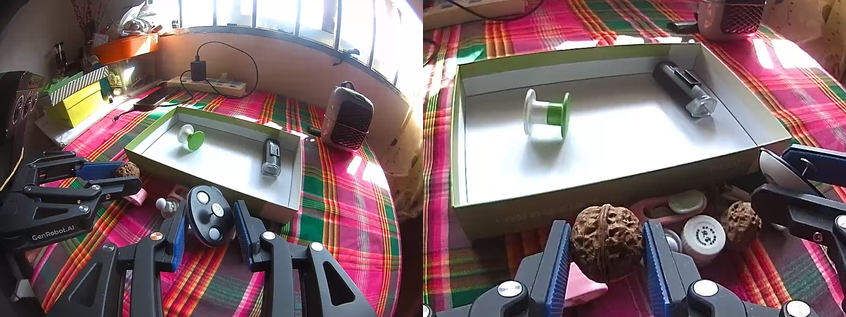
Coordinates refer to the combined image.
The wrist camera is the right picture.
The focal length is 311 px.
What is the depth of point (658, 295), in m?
0.08
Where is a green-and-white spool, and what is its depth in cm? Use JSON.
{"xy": [546, 112], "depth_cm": 21.7}
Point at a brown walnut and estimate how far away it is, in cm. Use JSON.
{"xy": [605, 249], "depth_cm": 10.5}
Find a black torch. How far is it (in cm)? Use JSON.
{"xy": [684, 88], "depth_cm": 26.6}
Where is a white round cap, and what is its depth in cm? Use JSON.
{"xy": [702, 237], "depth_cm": 16.8}
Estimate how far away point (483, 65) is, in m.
0.24
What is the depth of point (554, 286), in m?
0.08
